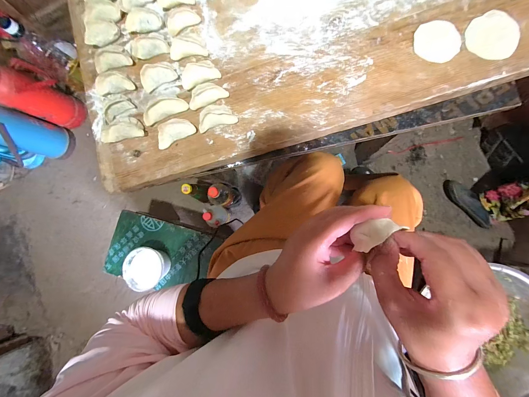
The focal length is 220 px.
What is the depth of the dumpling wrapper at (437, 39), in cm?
36.0
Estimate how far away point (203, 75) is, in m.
0.37
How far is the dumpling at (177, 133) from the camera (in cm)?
38.2
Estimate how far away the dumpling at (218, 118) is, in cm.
37.6
